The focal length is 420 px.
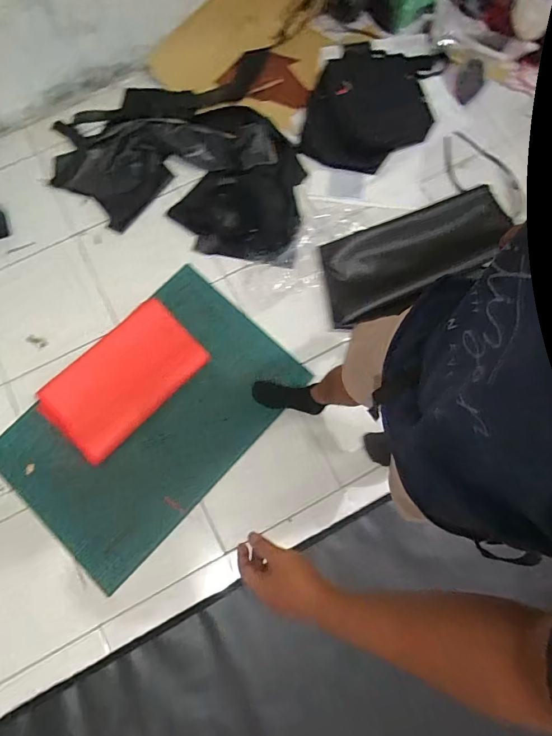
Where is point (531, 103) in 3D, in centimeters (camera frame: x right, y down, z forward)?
(99.4, -102.9, 164.6)

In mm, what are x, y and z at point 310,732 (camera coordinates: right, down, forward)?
(94, 996, 1157)

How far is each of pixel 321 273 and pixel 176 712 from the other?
4.416 ft

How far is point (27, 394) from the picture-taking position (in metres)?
1.368

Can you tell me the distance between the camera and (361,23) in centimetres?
170.0

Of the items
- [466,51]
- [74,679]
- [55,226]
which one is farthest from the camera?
[466,51]

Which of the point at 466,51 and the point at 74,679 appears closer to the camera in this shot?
the point at 74,679

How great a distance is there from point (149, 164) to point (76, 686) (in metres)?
1.668

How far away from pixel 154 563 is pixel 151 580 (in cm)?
4.5

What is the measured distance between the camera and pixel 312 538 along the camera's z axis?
1241 mm

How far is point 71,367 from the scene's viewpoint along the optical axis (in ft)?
4.388

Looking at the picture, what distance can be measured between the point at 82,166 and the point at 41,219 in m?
0.253

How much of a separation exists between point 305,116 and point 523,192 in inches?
33.54

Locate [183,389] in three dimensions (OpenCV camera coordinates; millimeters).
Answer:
(-291, 68, 1338)

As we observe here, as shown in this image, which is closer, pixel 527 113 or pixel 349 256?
pixel 349 256

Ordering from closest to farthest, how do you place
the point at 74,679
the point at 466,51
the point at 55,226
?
the point at 74,679 → the point at 55,226 → the point at 466,51

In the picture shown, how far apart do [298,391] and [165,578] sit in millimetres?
674

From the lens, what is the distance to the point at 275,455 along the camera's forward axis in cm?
132.6

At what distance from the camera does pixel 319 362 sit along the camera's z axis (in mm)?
1398

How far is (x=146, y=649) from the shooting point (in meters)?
1.182

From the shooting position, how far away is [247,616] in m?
1.231

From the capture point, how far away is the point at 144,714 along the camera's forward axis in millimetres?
1131

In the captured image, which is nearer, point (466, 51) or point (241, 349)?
point (241, 349)
